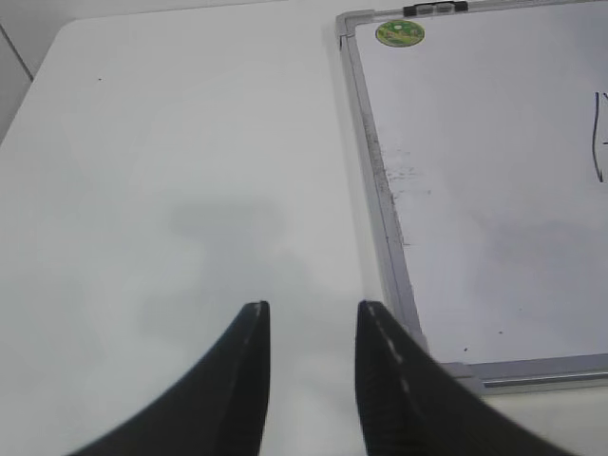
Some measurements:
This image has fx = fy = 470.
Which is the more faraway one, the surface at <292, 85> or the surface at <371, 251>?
The surface at <292, 85>

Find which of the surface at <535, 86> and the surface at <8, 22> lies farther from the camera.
The surface at <8, 22>

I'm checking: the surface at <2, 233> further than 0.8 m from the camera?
No

